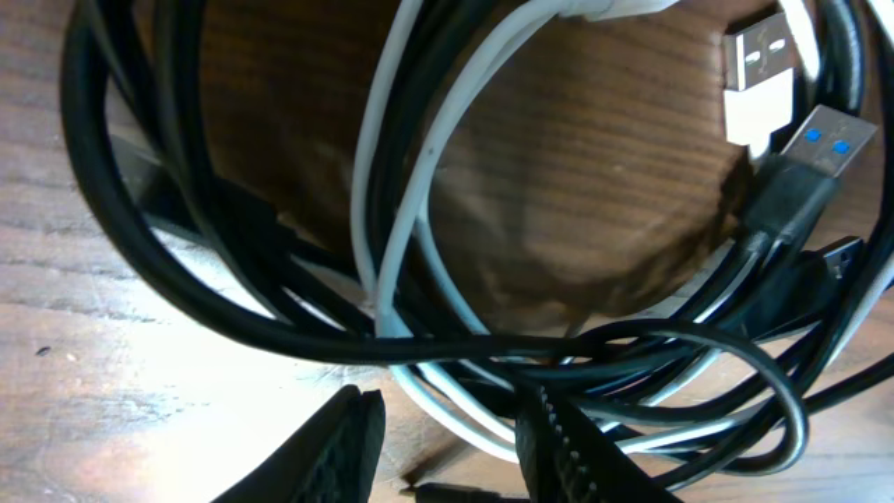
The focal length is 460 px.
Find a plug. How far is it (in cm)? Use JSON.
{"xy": [759, 48], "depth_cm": 9.8}
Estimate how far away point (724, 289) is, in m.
0.116
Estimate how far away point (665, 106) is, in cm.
10.3
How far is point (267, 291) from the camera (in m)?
0.080
